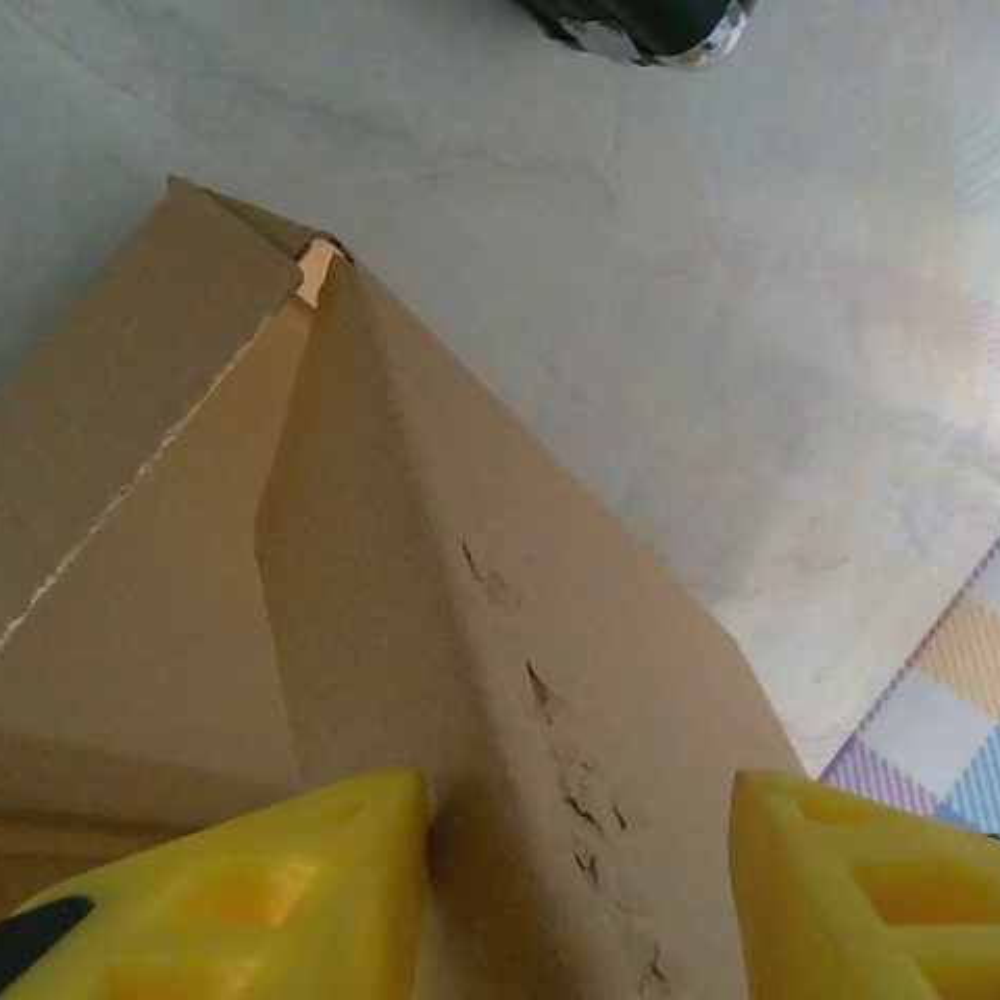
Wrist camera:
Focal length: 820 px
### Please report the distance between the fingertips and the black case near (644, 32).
6.5 in away.

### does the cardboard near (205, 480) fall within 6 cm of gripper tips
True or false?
false

